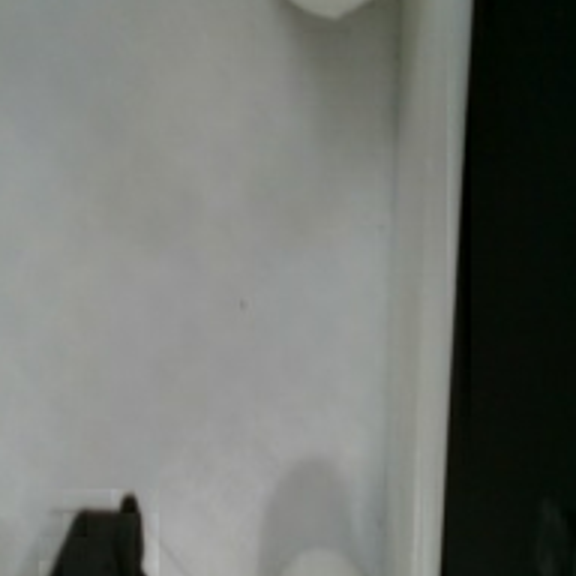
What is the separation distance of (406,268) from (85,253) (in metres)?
0.078

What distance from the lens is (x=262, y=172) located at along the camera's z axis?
0.378 feet

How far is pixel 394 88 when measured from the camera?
0.113m

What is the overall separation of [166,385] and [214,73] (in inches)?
1.80

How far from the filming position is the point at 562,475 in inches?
5.34

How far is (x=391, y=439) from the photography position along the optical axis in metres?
0.129

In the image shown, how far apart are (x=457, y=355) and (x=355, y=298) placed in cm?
3.0

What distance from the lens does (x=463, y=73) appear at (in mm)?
112

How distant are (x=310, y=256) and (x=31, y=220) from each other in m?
0.066

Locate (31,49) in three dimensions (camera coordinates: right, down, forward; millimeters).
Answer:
(-57, -30, 108)

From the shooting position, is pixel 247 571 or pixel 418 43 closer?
pixel 418 43

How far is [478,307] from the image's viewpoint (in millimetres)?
125

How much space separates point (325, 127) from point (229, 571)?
0.073m

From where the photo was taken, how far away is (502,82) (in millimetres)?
115

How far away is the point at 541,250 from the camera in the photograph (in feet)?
0.404

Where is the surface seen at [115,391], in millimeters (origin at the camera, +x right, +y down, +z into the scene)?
(-44, 15, 122)

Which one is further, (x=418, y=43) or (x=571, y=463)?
(x=571, y=463)

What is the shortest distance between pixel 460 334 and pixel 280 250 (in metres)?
0.050

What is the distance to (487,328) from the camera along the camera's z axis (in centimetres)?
12.6

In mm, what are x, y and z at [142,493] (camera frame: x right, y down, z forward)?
(-38, 30, 127)
